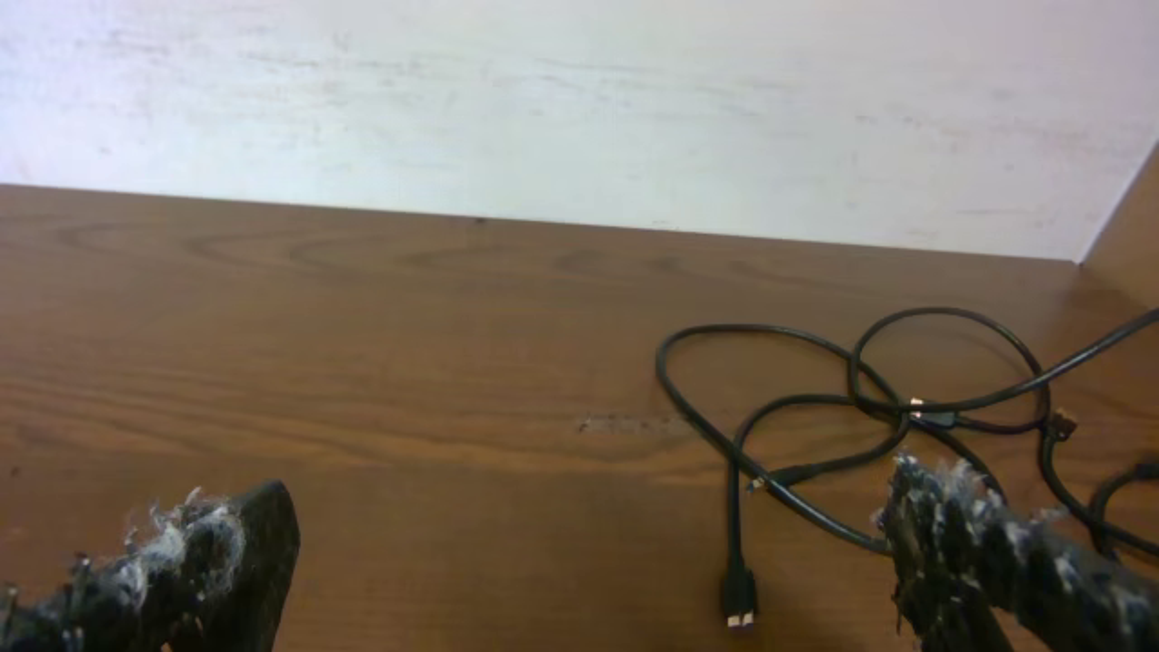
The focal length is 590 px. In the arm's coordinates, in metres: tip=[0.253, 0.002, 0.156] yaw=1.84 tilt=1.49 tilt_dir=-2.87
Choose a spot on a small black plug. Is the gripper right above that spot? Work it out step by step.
Small black plug: pixel (737, 587)
Spot straight below the gripper: below the image
Gap right in the image ≈ 0.086 m
Gap up in the image ≈ 0.111 m
Image right, in the arm's axes = (cos(yaw), sin(yaw)) = (cos(1.84), sin(1.84)) = (-0.266, 0.964)
Image up, in the arm's axes = (-sin(yaw), cos(yaw)) = (-0.964, -0.266)
Move = gap right × image right + gap up × image up = 0.086 × (-0.266, 0.964) + 0.111 × (-0.964, -0.266) = (-0.130, 0.053) m
New position = tip + move = (0.253, 0.002) + (-0.130, 0.053) = (0.123, 0.055) m
Length of the move = √((-0.130)² + 0.053²) = 0.140 m
Lined up (within 0.02 m)? 0.140 ≥ 0.02, so no
